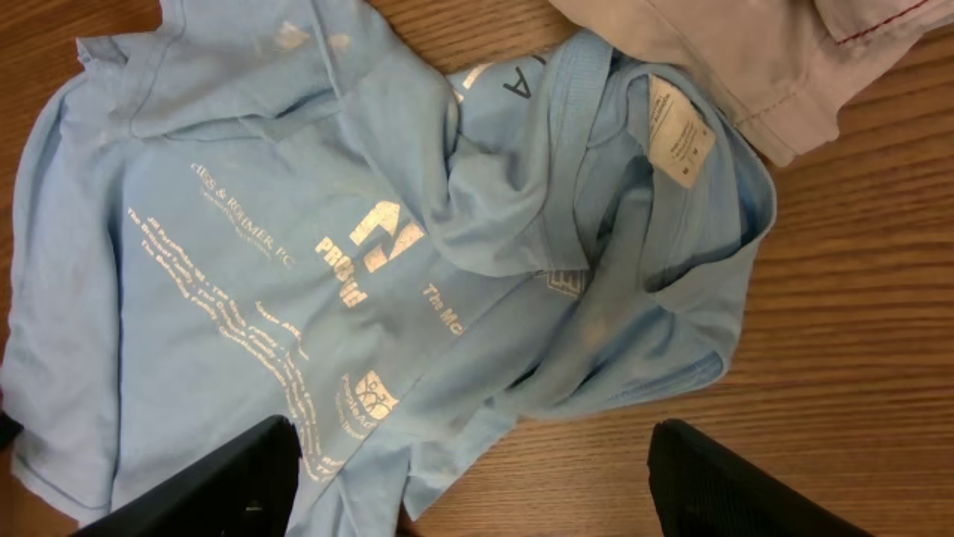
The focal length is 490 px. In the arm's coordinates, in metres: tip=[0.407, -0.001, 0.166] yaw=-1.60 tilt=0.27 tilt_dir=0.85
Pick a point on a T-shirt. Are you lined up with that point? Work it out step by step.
T-shirt: at (352, 243)
Going straight down, the gripper lands at: (542, 253)
Gap right in the picture ≈ -0.111 m
Gap up in the picture ≈ -0.002 m
Picture right, in the arm's axes = (cos(yaw), sin(yaw)) = (cos(-1.60), sin(-1.60)) = (-0.029, -1.000)
Picture up, in the arm's axes = (-sin(yaw), cos(yaw)) = (1.000, -0.029)
Move = gap right × picture right + gap up × picture up = -0.111 × (-0.029, -1.000) + (-0.002) × (1.000, -0.029) = (0.001, 0.111) m
Target = tip + move = (0.407, -0.001) + (0.001, 0.111) = (0.408, 0.110) m
Length of the move = √(0.001² + 0.111²) = 0.111 m
Lined up (within 0.02 m)? 0.111 ≥ 0.02, so no
